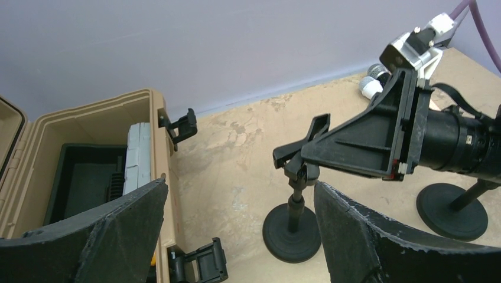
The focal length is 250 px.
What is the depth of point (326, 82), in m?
0.724
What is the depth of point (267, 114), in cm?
66.7
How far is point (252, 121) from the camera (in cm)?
65.6
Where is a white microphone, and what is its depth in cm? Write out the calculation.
Position in the image: (369, 85)
Endpoints: (361, 92), (377, 81)
Size in pixels = sqrt((377 - 361)**2 + (92 - 81)**2) = 19 px
Real size ~ 4.7 cm
Depth = focal length * real size / size in pixels = 250 * 4.7 / 19 = 61.8 cm
